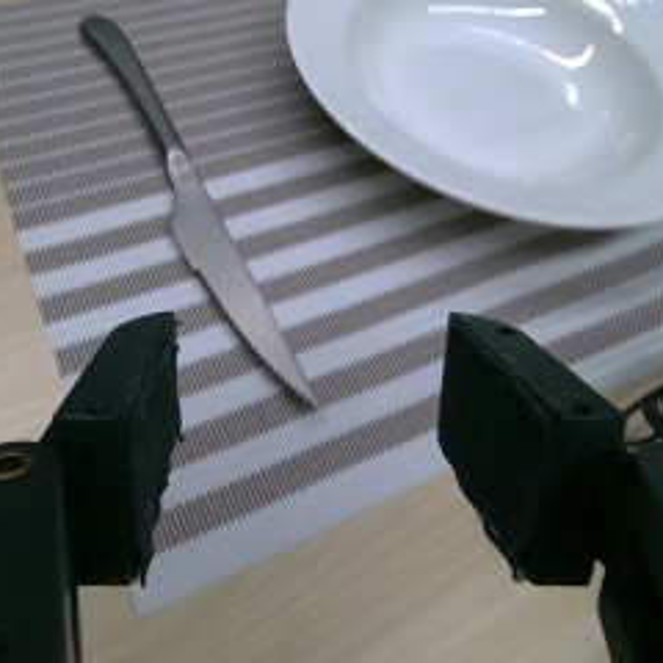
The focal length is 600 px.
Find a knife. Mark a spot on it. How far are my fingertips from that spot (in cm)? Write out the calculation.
Where the fingertips would meet: pixel (313, 371), depth ≈ 11.4 cm
Knife: pixel (203, 236), depth ≈ 24.2 cm
Forward = object depth - fingertip depth = 24.2 - 11.4 = 12.8 cm
Right of the fingertips ≈ -3.4 cm
Down from the fingertips ≈ -4.6 cm
Distance = √(forward² + right² + down²) = √(12.8² + (-3.4)² + (-4.6)²) = 14.0 cm
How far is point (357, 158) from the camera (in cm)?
27.6
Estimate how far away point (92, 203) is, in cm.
24.7
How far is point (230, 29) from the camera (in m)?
0.315
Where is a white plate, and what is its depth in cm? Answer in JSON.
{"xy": [520, 106], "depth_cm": 29.7}
